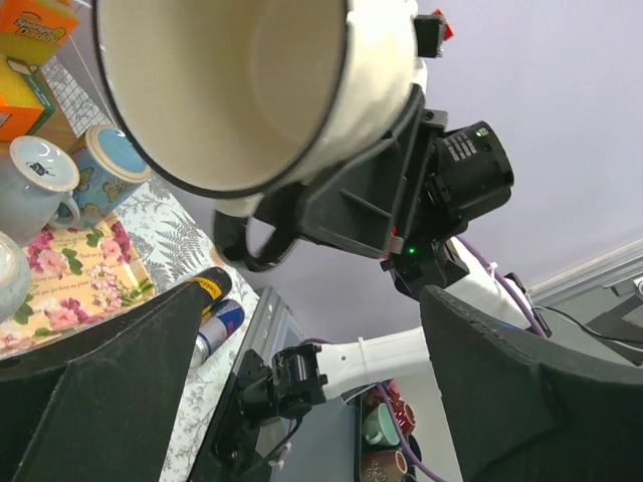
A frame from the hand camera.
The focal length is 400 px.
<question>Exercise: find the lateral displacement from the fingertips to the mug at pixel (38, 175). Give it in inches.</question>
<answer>Left: 10.6 inches</answer>
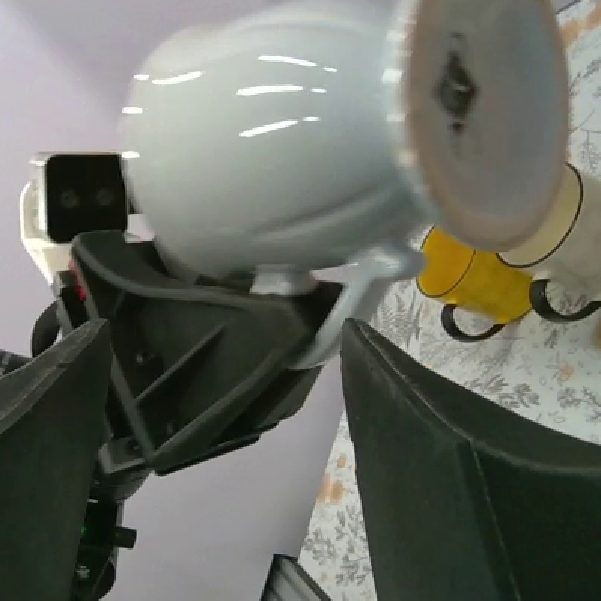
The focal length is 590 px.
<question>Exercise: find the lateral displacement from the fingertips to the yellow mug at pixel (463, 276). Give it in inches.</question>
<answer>Right: 8.0 inches</answer>
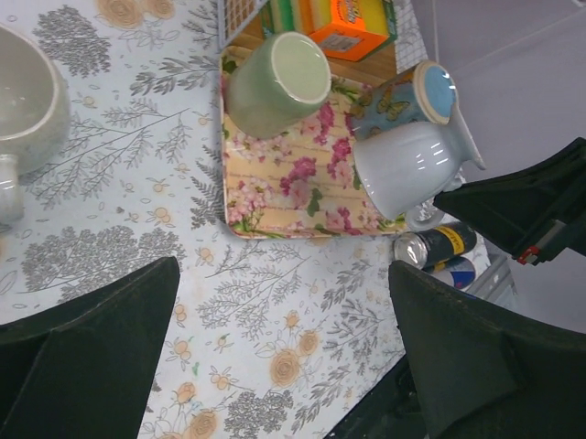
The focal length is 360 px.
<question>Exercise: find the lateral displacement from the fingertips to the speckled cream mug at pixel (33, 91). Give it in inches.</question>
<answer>Left: 7.3 inches</answer>
